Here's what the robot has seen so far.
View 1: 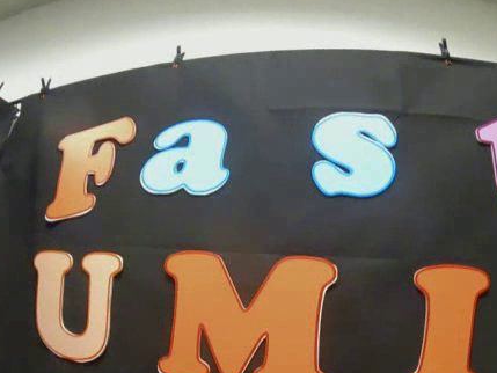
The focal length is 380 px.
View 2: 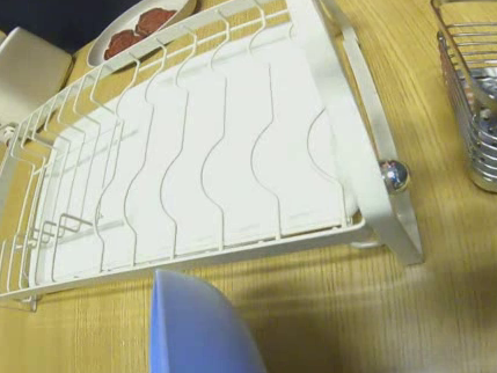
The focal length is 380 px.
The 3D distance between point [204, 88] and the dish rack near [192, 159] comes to 8.8 cm.
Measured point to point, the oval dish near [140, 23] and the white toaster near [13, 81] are 20.7 cm apart.
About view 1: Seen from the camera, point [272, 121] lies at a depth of 81.5 cm.
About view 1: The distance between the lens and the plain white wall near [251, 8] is 108.2 cm.
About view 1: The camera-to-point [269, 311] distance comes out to 63.5 cm.
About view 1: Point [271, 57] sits 91.0 cm from the camera.
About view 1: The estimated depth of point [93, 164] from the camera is 89.6 cm.
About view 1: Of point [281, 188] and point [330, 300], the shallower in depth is point [330, 300].
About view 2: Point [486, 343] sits 14.5 cm from the camera.
